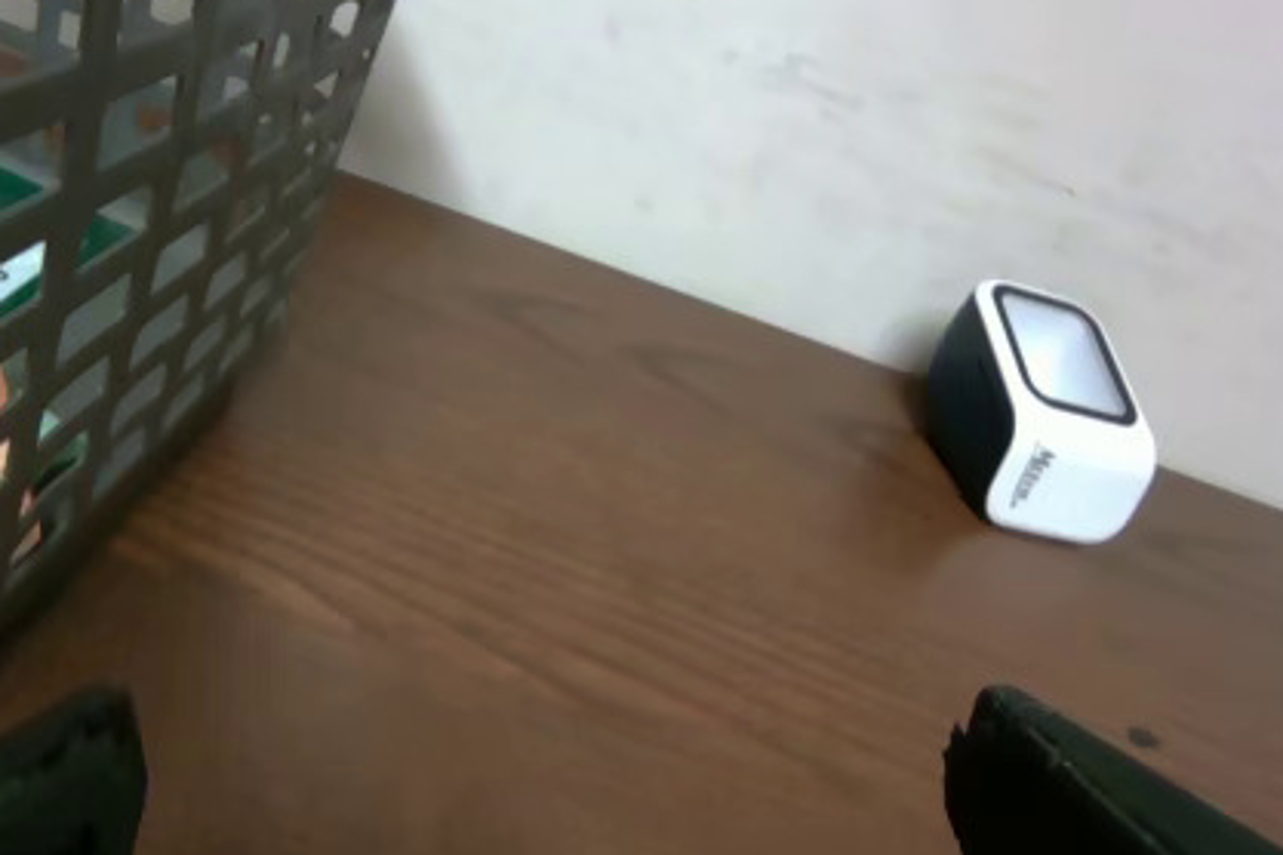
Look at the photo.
Q1. From what you can see, is the scanner narrow enough to fit between fingers opened to 300 millimetres?
A1. Yes.

Q2. Must the scanner go left or right to be in the horizontal centre of the picture?
A2. left

